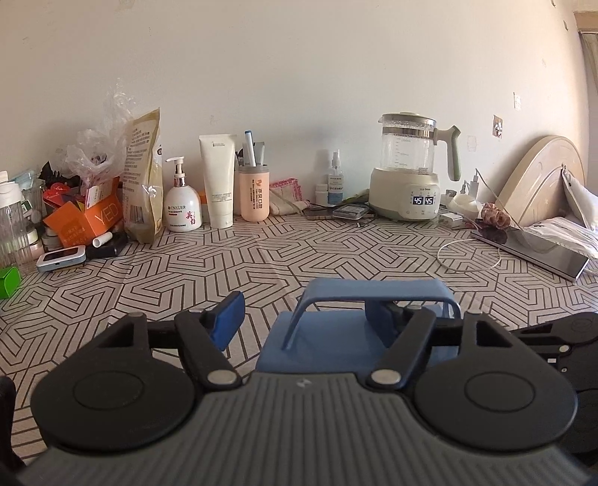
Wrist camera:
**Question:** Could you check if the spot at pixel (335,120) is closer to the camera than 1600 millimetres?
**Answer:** Yes

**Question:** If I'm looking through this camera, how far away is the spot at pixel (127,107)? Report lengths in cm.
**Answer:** 39.9 centimetres

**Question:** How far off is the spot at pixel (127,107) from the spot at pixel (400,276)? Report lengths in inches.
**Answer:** 20.9 inches

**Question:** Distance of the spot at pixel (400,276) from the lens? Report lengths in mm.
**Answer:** 343 millimetres

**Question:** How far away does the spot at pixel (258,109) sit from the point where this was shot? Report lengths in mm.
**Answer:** 599 millimetres

